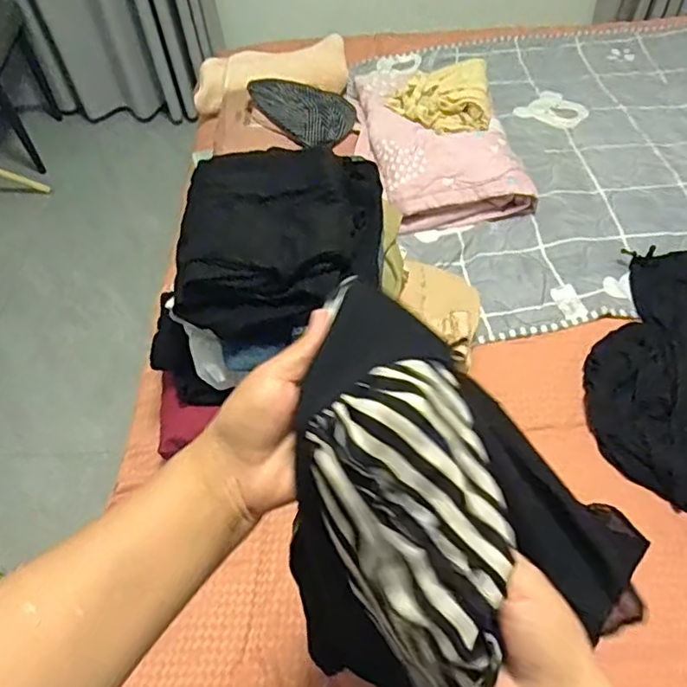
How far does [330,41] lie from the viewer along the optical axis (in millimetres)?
1583

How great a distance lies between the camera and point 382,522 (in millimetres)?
312

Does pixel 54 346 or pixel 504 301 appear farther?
pixel 54 346

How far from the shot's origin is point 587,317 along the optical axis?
107.4 cm

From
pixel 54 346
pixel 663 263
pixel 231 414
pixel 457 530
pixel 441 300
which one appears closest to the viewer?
pixel 457 530

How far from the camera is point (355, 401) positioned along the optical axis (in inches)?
12.69

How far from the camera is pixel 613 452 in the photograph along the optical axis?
92.9 centimetres

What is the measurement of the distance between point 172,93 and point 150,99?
111 millimetres

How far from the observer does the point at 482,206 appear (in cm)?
121.6

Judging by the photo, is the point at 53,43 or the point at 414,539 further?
the point at 53,43

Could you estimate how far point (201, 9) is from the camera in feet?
7.13

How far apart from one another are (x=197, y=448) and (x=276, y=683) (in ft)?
1.79

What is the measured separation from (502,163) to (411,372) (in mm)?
1000

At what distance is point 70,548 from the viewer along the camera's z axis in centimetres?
31.7

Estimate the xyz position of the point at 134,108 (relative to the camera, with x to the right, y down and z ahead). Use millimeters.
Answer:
(-863, -970, 2474)

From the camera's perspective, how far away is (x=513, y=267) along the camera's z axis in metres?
1.16

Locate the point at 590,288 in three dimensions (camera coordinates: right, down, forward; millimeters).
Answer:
(459, -102, 1113)

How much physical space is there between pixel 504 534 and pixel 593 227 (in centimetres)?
105.4

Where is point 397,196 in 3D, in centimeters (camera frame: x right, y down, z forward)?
(10.9, -29.6, 120.8)

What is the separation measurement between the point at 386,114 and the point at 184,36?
1.31m

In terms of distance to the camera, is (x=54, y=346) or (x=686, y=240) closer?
(x=686, y=240)

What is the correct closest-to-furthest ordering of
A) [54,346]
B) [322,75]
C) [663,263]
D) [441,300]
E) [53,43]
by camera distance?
[441,300], [663,263], [322,75], [54,346], [53,43]

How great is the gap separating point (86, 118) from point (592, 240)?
216.1 centimetres
